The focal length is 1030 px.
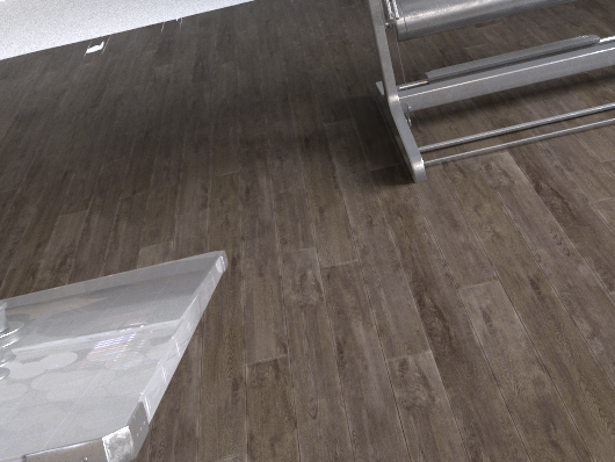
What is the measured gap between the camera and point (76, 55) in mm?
5752

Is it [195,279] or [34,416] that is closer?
[34,416]

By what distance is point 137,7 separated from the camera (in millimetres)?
6561

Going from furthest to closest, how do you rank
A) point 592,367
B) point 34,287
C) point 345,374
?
1. point 34,287
2. point 345,374
3. point 592,367

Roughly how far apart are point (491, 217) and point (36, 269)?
4.69ft

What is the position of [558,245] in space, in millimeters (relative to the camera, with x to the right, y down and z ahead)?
(652, 36, 2699)

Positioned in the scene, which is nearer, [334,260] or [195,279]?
[195,279]

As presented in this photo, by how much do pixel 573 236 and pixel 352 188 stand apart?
2.66 ft

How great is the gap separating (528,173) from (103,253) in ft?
4.41

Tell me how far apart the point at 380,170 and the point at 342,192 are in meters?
0.18

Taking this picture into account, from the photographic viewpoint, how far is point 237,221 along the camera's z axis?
3263 mm

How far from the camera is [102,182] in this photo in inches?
151

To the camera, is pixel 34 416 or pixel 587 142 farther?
pixel 587 142

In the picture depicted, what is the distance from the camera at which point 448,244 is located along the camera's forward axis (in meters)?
2.83

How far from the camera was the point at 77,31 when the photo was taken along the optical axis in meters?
6.30

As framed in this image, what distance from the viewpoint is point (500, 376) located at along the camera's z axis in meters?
2.26

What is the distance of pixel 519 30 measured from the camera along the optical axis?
438 cm

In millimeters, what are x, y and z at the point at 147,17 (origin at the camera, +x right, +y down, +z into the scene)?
(-981, -1307, 6215)

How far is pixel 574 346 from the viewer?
2.30 meters

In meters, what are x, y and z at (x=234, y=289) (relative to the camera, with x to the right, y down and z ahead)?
(-0.20, 0.16, 2.86)

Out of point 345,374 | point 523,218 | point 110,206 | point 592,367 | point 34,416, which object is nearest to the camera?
point 34,416

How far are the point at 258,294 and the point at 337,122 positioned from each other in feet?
4.04

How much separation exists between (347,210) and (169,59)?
236 centimetres
